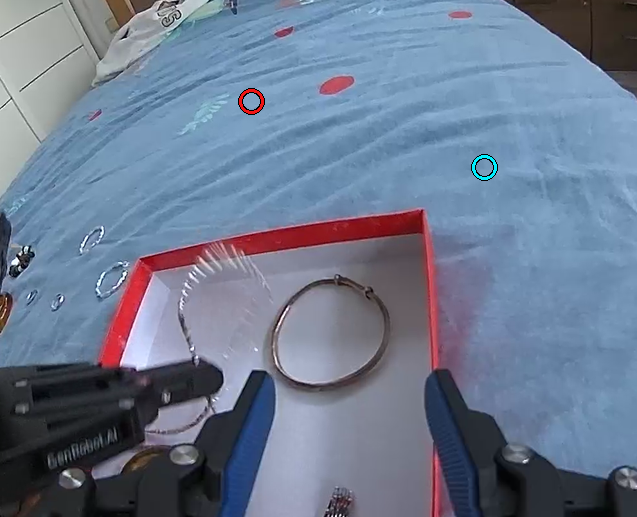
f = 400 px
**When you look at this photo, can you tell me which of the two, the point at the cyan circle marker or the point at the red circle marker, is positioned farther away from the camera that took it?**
The point at the red circle marker

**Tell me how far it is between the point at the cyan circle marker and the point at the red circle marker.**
0.345 metres

